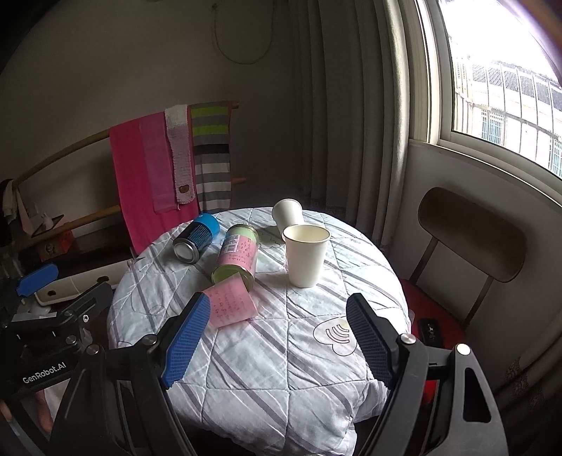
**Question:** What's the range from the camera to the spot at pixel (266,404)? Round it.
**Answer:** Approx. 7 inches

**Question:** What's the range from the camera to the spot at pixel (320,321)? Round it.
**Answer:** Approx. 11 inches

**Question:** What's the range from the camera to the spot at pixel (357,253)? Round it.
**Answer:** Approx. 17 inches

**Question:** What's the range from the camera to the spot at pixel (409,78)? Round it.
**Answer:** Approx. 21 inches

